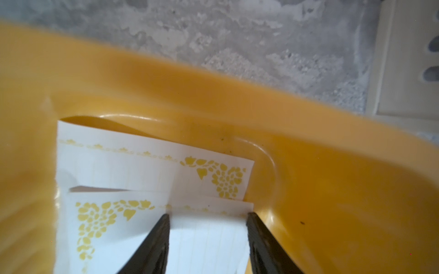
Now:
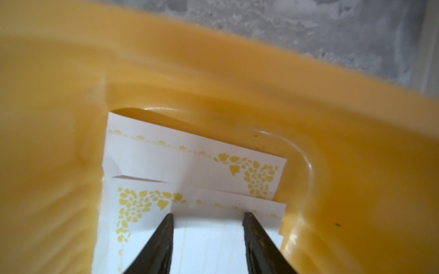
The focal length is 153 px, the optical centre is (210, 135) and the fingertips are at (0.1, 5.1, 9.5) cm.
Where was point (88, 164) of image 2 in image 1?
[36, 179]
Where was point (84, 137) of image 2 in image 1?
[29, 150]
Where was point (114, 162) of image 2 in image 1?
[69, 174]
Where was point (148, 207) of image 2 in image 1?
[113, 219]
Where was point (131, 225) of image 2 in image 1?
[94, 241]
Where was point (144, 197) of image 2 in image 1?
[107, 208]
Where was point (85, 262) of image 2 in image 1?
out of view
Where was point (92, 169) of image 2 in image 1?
[42, 185]
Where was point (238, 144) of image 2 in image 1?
[204, 148]
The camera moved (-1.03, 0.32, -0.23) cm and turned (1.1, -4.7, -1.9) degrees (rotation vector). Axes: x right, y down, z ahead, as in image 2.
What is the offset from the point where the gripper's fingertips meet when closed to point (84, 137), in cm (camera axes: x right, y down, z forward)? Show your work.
In image 1: (29, 150)
Lens distortion: small
Without the rotation = (29, 150) rotated by (-1.1, 4.7, 1.9) degrees = (56, 146)
Disparity in x = 56 - 84 = -28 px
Pixels from centre = 56 - 210 = -154 px
Depth = (focal length * move right - pixels from centre * move ahead) / disparity = (153 * (-1.03) - (-154) * (-0.23)) / (-28) = (-157.59 - 35.42) / (-28) = -193.01 / (-28) = 6.9 cm
Right of the camera = (x - centre x) * depth / focal length = (84 - 210) * 6.9 / 153 = -5.7 cm
Down from the camera = (y - centre y) * depth / focal length = (137 - 135) * 6.9 / 153 = 0.1 cm
From the fingertips = (right, down, depth) - fingertips = (-5.7, 0.1, 6.9) - (0.1, 5.1, 9.5) = (-5.8, -5.0, -2.6) cm
Between the fingers? no
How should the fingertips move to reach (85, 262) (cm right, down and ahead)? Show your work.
In image 1: out of view, so can't triangulate
Depth ~ 9.3 cm
Right of the camera ~ -7.6 cm
Down from the camera ~ 7.3 cm
From the fingertips = (right, down, depth) - fingertips = (-7.6, 7.3, 9.3) - (0.1, 5.1, 9.5) = (-7.7, 2.2, -0.2) cm
Between the fingers? no
